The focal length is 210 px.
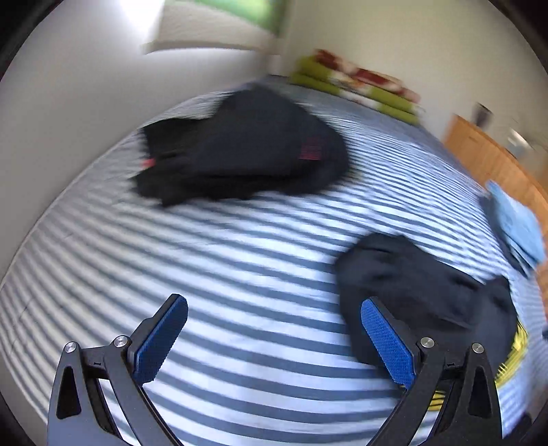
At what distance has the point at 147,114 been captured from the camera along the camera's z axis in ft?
1.275

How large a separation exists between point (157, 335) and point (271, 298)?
118 millimetres

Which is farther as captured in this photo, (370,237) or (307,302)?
(370,237)

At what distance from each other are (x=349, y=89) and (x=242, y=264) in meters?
1.363

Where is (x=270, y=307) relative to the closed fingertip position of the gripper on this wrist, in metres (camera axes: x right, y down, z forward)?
(-0.003, 0.028, 0.041)

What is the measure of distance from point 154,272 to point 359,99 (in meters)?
1.422

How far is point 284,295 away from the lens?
0.181m

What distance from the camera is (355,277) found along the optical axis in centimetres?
19.5

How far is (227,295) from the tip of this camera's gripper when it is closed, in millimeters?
61

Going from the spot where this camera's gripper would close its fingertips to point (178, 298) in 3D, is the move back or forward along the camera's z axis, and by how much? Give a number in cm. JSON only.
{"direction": "back", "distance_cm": 3.7}

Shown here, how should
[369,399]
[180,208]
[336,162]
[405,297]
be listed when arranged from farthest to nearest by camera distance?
[336,162]
[180,208]
[405,297]
[369,399]

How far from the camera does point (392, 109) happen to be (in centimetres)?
104.7

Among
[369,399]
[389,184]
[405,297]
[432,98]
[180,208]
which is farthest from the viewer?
[432,98]

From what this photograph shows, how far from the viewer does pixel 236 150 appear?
0.734 feet

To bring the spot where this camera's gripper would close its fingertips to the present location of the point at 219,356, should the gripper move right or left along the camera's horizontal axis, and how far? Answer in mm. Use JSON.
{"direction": "left", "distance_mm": 42}

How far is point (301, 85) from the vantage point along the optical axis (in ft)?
3.612

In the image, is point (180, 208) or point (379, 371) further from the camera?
point (180, 208)

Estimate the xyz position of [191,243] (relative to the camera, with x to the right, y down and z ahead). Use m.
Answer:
(-0.084, 0.010, 0.202)

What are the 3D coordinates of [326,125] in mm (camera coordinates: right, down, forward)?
(79, -167, 290)

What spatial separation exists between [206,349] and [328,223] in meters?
0.189

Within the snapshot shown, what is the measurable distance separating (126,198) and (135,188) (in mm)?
21

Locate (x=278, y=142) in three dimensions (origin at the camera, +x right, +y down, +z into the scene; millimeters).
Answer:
(5, -114, 246)

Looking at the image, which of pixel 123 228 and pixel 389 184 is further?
pixel 389 184

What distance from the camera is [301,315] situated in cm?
17.0

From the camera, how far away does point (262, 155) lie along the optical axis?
9.22 inches

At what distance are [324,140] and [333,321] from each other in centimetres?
24.2

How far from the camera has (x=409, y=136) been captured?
29.17 inches
